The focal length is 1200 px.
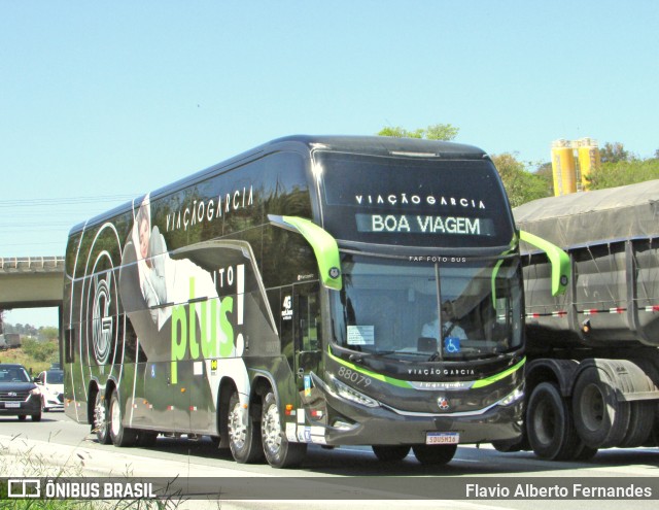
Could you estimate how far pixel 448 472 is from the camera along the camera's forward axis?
15.2 m

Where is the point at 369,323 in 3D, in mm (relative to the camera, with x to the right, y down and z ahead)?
(461, 791, 13992)

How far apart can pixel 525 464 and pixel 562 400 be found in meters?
1.04

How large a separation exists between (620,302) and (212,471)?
565 centimetres

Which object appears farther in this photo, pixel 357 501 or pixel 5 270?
pixel 5 270

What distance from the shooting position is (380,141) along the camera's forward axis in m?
15.1

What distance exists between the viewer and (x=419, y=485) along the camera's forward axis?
43.3 feet

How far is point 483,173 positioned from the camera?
15.3 m

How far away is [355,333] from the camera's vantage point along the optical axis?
14.0 metres

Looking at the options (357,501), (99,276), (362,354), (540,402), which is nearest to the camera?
(357,501)

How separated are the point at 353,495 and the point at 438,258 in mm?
3442

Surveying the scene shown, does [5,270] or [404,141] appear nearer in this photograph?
[404,141]

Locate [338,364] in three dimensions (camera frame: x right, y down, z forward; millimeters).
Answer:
(101, 1263, 13914)

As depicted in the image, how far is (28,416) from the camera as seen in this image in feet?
132

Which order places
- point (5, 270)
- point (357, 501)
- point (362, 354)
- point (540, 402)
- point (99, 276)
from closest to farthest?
point (357, 501)
point (362, 354)
point (540, 402)
point (99, 276)
point (5, 270)

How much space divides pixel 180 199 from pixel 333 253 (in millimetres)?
6511

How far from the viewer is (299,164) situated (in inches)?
584

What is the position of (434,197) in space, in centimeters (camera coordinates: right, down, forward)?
(128, -71, 1477)

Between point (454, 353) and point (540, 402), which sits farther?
point (540, 402)

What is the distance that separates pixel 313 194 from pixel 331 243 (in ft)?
3.38

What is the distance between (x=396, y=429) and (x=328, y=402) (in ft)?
2.78

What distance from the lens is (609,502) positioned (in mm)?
11555

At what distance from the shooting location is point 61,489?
9961mm
